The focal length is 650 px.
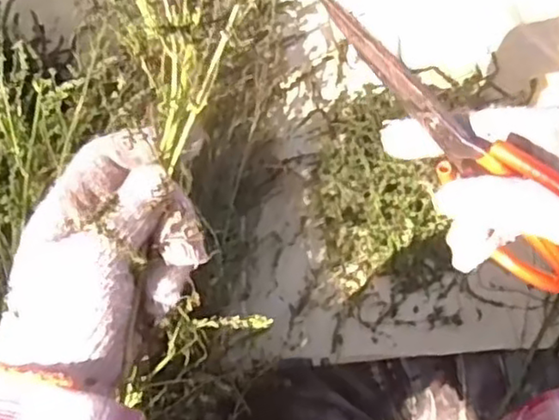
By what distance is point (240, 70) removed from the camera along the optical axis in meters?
0.730

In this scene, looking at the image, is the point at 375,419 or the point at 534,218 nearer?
the point at 534,218

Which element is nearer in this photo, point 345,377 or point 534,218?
point 534,218

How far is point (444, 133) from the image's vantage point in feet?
1.037

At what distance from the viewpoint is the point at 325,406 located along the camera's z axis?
71.0 cm

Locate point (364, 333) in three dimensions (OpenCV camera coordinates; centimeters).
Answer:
(9.4, 13.6, 71.7)

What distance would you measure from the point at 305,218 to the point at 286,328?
128 mm

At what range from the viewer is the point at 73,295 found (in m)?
0.307

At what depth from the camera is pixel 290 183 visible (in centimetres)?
77.4

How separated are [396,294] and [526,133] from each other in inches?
17.80

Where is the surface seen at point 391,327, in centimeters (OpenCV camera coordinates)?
(12.6, 13.1, 72.5)

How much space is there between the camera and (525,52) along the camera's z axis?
803 mm

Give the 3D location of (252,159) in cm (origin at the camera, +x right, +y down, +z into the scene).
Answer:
(-3.1, -6.0, 77.0)

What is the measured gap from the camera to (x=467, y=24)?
821mm

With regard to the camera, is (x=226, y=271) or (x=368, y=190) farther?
(x=368, y=190)

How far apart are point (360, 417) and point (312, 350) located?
90 millimetres

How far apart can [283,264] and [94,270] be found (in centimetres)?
44.8

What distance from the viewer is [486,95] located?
80.0cm

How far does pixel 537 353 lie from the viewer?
706 millimetres

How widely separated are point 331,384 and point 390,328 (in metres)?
0.088

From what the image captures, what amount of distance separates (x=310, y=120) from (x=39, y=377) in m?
0.538

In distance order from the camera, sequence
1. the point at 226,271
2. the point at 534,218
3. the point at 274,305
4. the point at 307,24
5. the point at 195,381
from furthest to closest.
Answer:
the point at 307,24 > the point at 274,305 > the point at 226,271 > the point at 195,381 > the point at 534,218

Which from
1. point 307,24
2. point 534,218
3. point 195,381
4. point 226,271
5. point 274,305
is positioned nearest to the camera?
point 534,218
